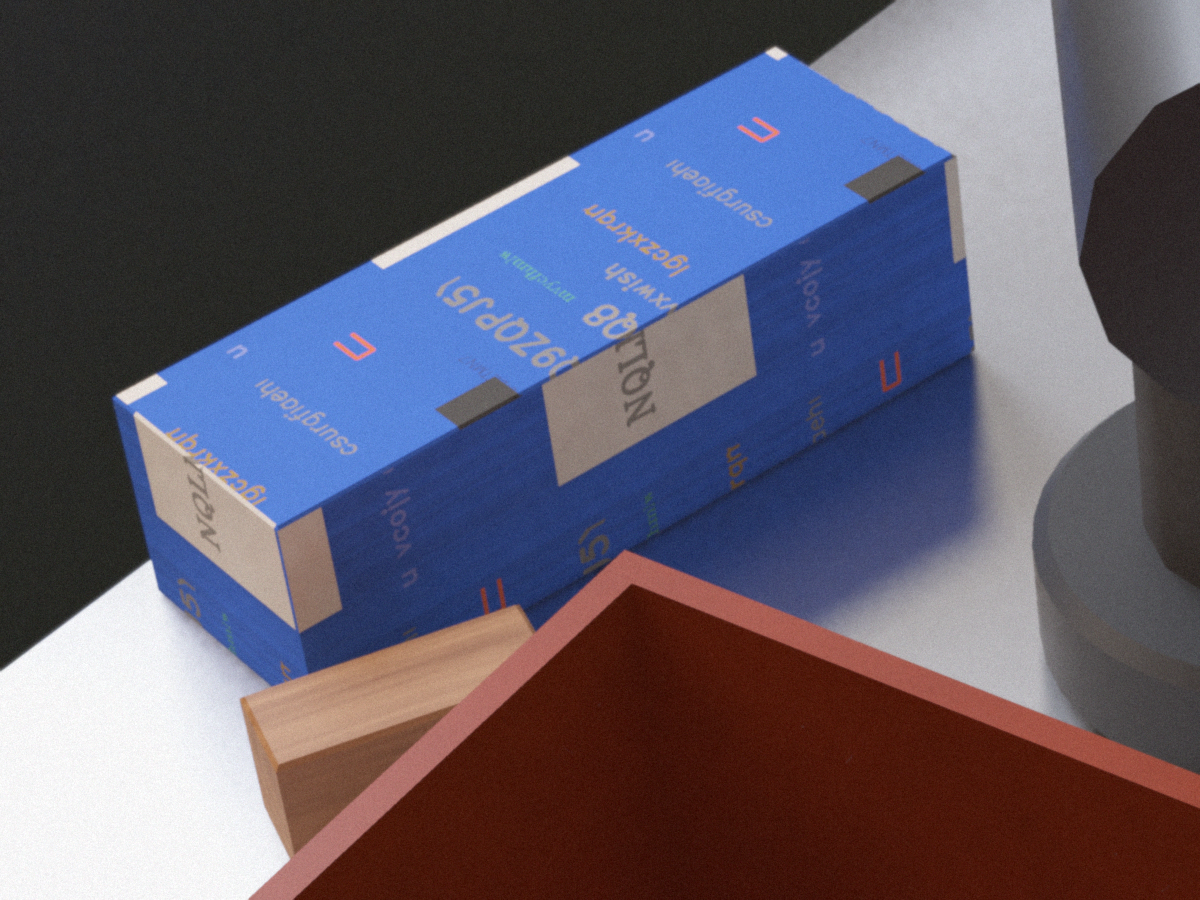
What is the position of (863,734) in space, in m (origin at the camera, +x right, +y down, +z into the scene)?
(0.053, 0.057, 0.939)

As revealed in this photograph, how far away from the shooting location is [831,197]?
1.162 m

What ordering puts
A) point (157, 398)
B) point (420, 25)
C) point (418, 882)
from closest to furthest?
point (418, 882), point (157, 398), point (420, 25)

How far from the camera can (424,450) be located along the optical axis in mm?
1103

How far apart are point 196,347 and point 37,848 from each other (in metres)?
0.376

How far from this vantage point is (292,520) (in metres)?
1.087

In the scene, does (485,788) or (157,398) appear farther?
(157,398)

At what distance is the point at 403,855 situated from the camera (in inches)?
36.34

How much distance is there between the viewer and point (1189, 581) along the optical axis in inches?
42.18

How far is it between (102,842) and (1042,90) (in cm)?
36.7

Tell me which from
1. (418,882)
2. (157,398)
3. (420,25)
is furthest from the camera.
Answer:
(420,25)

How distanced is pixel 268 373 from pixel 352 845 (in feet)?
0.811

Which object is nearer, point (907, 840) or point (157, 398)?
point (907, 840)

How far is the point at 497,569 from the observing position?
3.726 ft

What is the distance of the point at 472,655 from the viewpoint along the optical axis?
1.081m

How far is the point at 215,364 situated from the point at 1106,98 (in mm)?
261

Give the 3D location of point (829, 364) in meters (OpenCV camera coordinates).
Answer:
(0.058, -0.022, 1.176)

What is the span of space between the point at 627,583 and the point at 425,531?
16.2 cm

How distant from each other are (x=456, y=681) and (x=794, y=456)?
14.6 cm

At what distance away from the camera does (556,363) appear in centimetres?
112.2

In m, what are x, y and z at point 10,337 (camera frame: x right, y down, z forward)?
(-0.176, -0.034, 1.392)

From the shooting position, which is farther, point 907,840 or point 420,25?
point 420,25

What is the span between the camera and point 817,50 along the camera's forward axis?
1.650 meters
